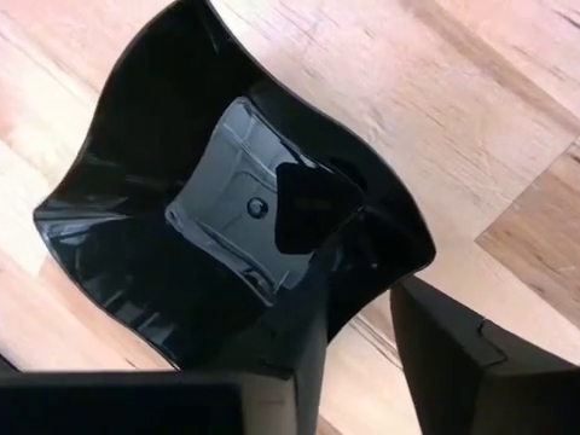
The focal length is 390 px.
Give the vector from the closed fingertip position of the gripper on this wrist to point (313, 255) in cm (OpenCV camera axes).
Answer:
(-1.3, -0.6, 1.6)

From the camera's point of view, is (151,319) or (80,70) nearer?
(151,319)

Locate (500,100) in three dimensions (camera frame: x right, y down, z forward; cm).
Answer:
(5.8, -3.2, 10.2)

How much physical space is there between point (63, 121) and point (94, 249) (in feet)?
0.193

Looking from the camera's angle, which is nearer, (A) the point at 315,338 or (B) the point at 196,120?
(A) the point at 315,338

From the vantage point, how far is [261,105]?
0.388 feet

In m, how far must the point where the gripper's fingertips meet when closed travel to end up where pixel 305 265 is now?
0.025

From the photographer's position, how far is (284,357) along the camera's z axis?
61mm

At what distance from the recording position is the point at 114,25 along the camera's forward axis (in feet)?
0.449

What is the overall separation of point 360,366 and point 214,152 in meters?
0.089

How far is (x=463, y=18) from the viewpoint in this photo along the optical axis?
0.330ft

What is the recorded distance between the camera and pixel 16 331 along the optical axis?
0.193 metres

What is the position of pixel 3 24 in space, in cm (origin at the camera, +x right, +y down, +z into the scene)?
(-10.4, -7.0, 15.2)

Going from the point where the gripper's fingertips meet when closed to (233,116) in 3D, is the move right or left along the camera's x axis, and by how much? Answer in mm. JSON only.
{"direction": "left", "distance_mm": 38}

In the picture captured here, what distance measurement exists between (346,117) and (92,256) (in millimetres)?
89

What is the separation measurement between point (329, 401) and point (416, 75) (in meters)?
0.117

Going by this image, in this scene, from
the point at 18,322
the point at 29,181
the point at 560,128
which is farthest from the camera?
the point at 18,322

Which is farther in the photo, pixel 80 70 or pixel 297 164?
pixel 80 70

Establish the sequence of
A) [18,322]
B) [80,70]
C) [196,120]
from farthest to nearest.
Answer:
[18,322]
[80,70]
[196,120]

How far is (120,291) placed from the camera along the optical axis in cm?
12.5

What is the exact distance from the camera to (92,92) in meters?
0.147

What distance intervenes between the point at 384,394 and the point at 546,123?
103mm

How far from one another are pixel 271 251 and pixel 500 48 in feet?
0.296

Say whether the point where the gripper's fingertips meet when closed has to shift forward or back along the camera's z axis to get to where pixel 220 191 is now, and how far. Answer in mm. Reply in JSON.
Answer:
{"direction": "forward", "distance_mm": 24}

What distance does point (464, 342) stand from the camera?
0.062m

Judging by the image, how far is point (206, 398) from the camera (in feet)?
0.117

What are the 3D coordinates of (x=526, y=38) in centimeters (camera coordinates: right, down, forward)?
(6.2, -4.7, 9.7)
